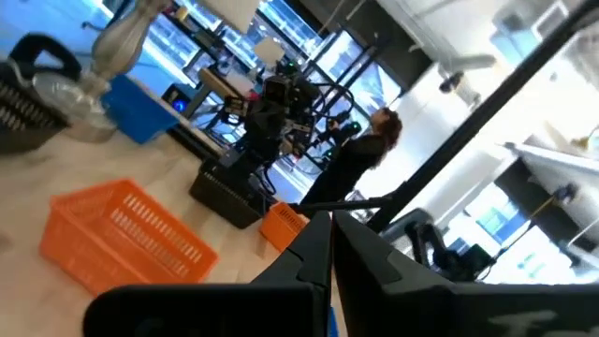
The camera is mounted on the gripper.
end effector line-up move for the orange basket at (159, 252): 188 millimeters left, 165 millimeters down
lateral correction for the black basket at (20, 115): 351 millimeters left
